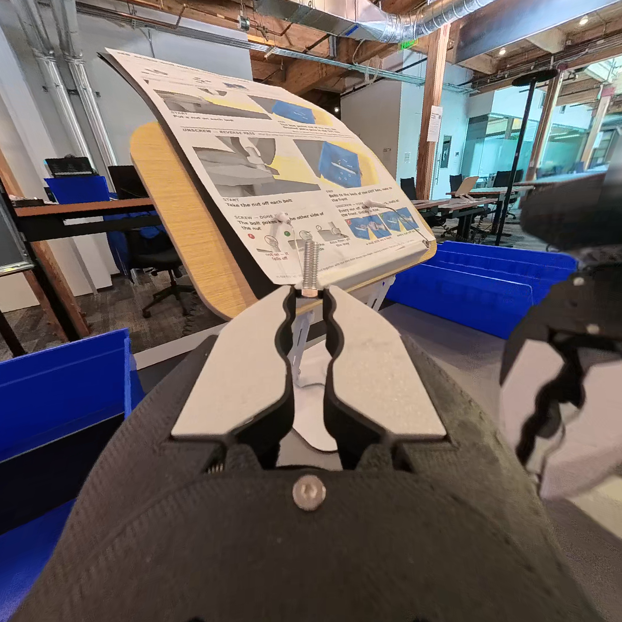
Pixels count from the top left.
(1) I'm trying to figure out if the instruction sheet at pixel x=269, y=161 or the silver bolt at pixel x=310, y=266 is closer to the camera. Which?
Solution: The silver bolt.
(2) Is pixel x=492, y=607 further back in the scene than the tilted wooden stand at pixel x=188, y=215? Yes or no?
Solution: No.
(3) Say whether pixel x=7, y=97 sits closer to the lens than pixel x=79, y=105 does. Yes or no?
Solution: Yes.
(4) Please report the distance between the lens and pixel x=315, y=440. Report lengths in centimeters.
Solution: 28.4 cm.
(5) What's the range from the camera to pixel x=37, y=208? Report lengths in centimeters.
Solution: 105.1 cm.
